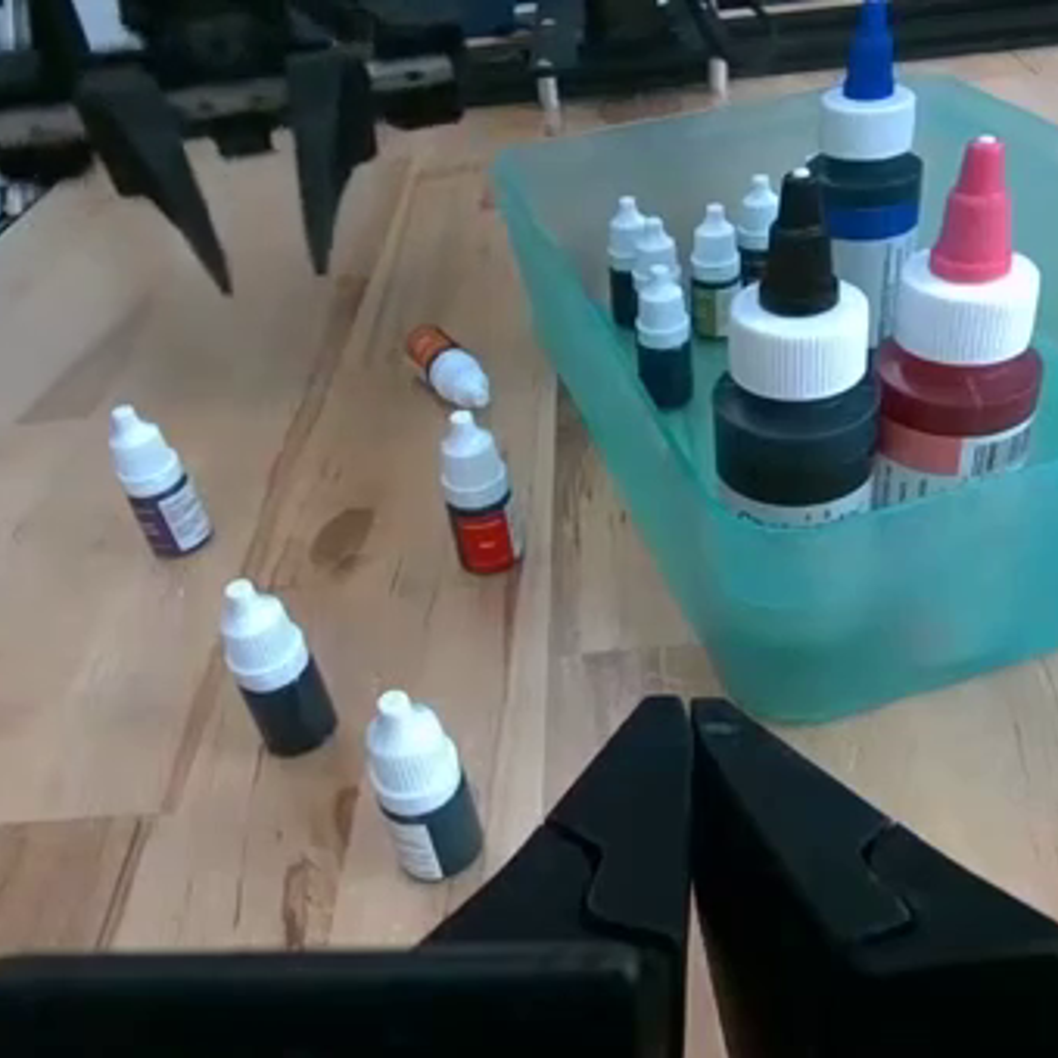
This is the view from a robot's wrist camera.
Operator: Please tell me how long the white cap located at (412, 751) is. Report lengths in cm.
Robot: 2.5 cm.
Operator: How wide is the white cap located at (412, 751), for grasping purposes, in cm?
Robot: 1.6 cm.
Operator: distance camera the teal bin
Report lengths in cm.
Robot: 21.2 cm.
